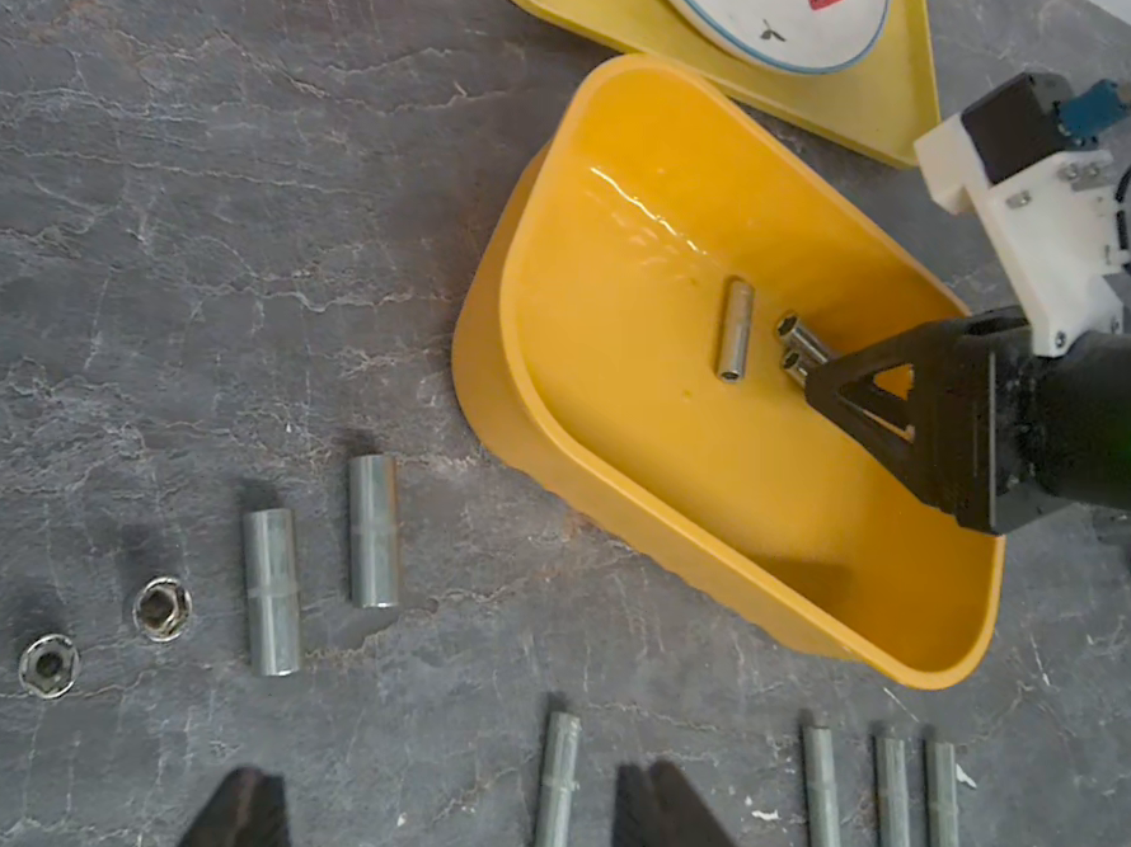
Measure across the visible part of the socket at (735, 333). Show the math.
Real size ≈ 4.8 cm
Opposite edges: (729, 383), (742, 278)
Size in pixels = √((742 - 729)² + (383 - 278)²) = 106 px
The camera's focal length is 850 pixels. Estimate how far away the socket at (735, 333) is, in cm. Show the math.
Distance = focal length × real size / size in pixels = 850 × 4.8 / 106 = 38.5 cm
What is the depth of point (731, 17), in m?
0.45
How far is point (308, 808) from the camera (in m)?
0.27
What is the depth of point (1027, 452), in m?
0.30
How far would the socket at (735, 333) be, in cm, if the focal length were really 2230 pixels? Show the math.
Distance = focal length × real size / size in pixels = 2230 × 4.8 / 106 = 101.0 cm
